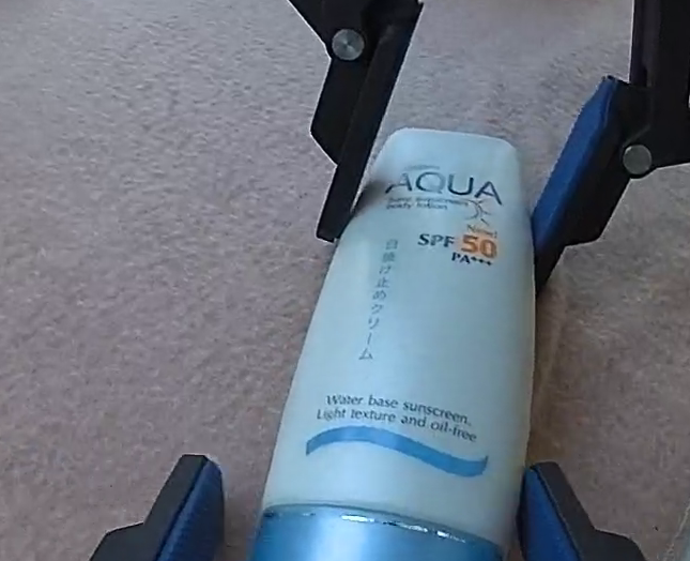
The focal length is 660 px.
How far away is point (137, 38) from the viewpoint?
245 mm

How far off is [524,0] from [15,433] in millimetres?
291

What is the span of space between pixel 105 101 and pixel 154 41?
42 millimetres

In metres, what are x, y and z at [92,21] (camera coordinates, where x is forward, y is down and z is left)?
(0.250, -0.110, 0.108)

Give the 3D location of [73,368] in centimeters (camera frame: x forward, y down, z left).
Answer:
(15.4, 2.2, 6.8)

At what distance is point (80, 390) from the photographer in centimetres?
15.0

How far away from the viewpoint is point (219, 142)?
20.9cm

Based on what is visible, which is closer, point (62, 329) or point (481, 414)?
point (481, 414)

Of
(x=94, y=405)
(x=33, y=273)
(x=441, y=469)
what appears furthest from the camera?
(x=33, y=273)

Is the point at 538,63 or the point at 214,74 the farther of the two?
the point at 538,63

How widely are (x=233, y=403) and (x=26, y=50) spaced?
18.1 cm

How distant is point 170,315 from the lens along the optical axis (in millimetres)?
167

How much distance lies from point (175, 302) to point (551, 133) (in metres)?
0.149

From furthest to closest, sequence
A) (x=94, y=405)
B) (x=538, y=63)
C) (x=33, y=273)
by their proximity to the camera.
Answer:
1. (x=538, y=63)
2. (x=33, y=273)
3. (x=94, y=405)

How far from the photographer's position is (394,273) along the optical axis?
0.440 ft

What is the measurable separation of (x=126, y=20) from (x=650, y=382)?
24.0cm

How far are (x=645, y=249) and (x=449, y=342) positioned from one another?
11.2 cm

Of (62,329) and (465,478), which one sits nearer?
(465,478)

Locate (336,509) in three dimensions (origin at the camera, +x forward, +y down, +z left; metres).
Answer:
(0.104, 0.038, 0.002)

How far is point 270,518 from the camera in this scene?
0.111 m

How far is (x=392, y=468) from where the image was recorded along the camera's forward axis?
0.349 feet

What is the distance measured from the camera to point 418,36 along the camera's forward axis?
0.263 m

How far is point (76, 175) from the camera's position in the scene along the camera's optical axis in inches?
7.66
